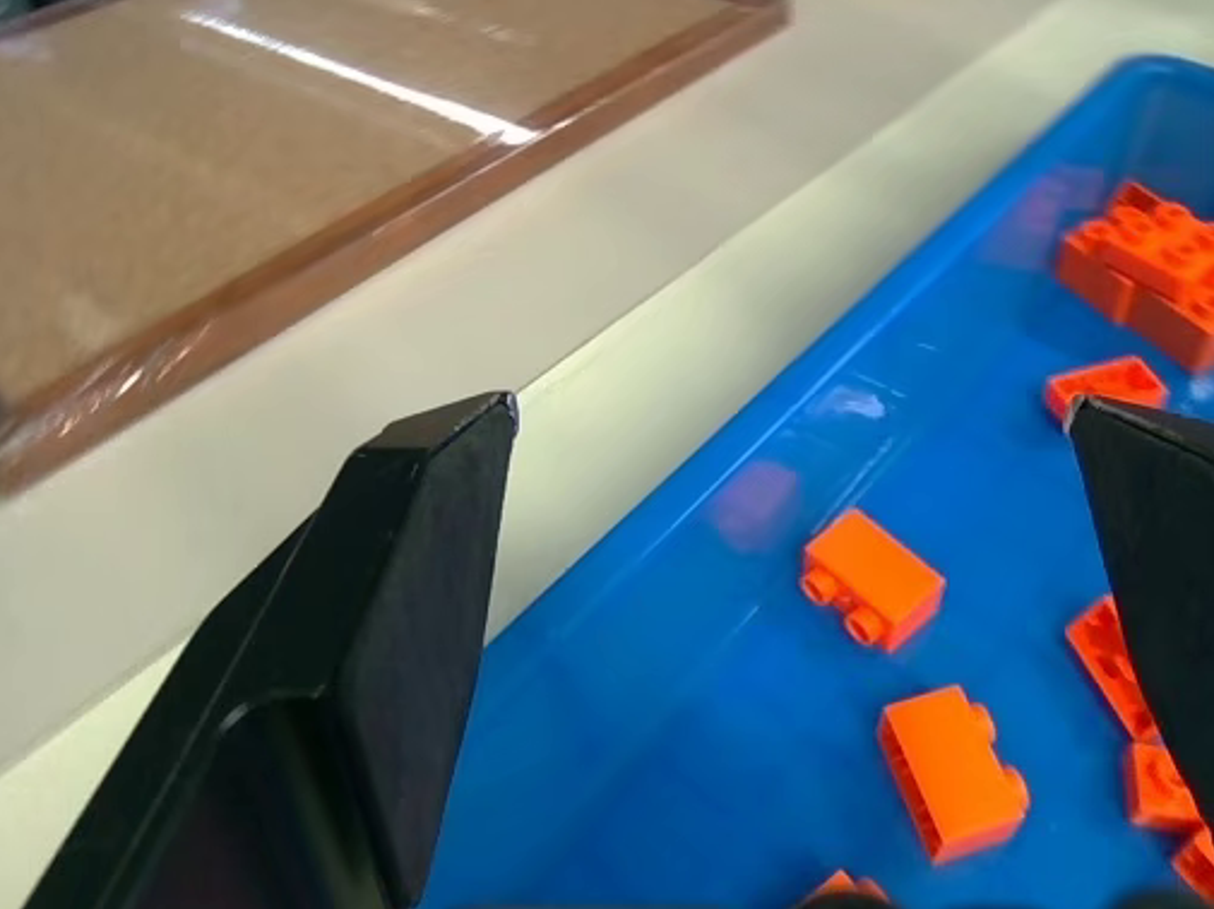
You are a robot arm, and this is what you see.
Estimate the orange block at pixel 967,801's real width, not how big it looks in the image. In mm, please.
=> 22 millimeters
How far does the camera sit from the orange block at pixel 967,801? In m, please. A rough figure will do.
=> 0.20 meters
